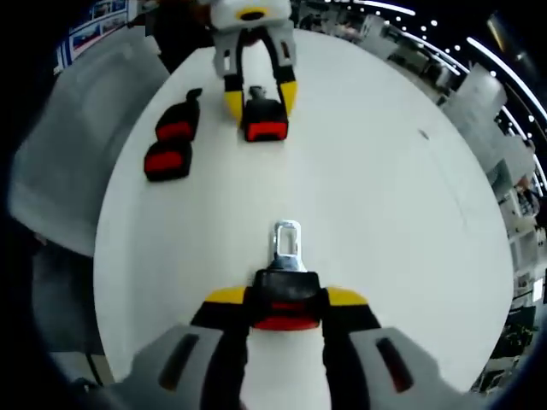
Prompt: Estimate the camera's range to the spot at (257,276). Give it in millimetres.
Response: The camera is 122 mm from the spot at (257,276).

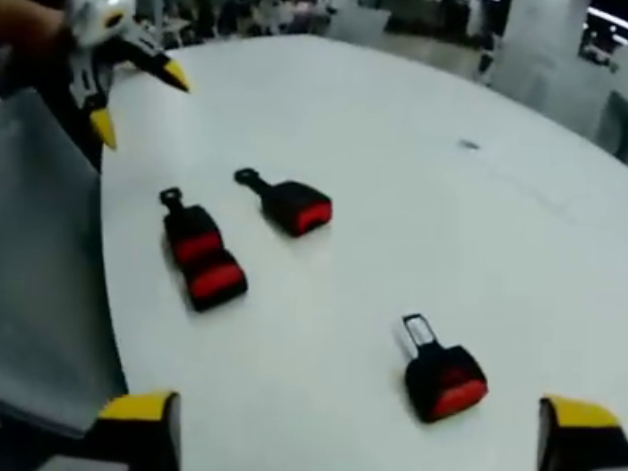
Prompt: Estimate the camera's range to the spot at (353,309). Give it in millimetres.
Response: The camera is 273 mm from the spot at (353,309).

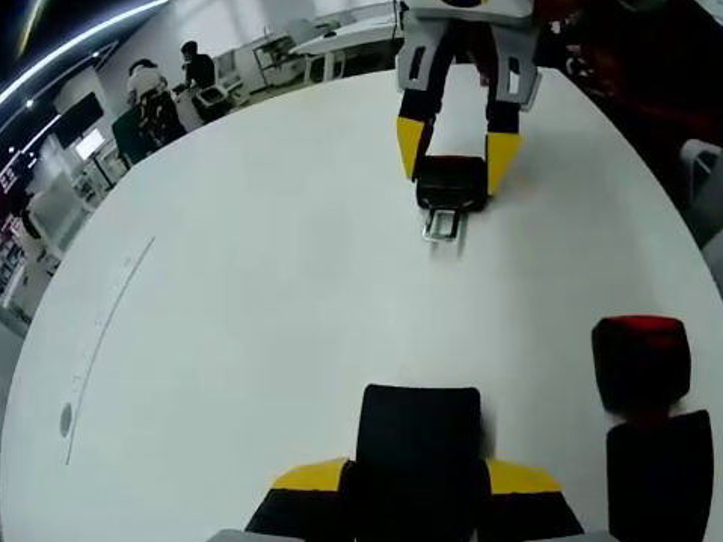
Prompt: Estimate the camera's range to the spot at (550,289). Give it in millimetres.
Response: The camera is 163 mm from the spot at (550,289).

